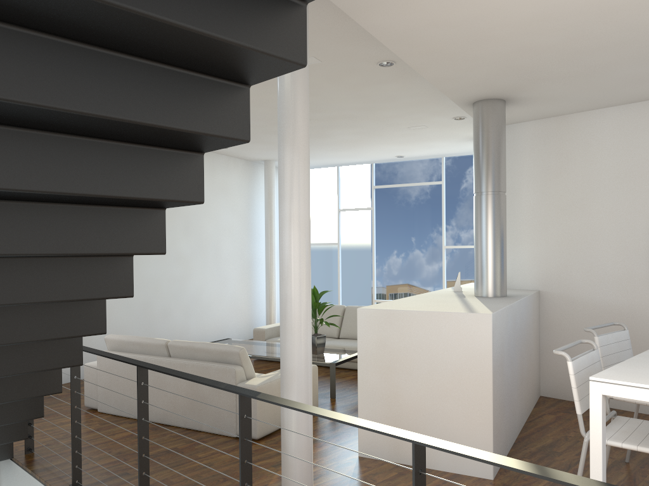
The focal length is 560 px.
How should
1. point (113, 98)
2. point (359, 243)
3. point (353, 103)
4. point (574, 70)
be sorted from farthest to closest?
point (359, 243) → point (353, 103) → point (574, 70) → point (113, 98)

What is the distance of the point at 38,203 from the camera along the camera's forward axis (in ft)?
5.60

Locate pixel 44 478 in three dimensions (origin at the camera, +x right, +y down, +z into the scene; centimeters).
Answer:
(-146, 115, 293)

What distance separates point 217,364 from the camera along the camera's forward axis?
11.8ft

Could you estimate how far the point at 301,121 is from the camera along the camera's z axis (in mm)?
2562

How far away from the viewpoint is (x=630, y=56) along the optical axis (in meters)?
3.02

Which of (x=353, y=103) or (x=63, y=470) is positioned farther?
(x=353, y=103)

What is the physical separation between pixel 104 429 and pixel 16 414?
1.01 m

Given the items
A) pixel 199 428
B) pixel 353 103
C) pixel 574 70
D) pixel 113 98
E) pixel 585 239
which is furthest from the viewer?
pixel 353 103

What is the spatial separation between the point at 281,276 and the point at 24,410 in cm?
148

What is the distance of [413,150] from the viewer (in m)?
6.89

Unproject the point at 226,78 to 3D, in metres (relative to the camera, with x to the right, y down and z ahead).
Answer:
(-0.28, -0.51, 1.59)

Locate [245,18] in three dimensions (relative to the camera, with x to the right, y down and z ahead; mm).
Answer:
(-190, -577, 1350)

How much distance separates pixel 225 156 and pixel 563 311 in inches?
177

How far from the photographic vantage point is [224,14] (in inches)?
51.4

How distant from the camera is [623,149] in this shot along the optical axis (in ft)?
13.2

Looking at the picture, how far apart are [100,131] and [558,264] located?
3.77 m

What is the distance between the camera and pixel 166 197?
1.74 m

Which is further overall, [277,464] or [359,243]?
[359,243]

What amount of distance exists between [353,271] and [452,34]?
18.3 ft

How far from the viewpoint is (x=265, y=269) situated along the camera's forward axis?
7555 mm

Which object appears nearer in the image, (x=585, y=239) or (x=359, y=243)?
(x=585, y=239)

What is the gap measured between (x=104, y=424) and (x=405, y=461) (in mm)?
2083
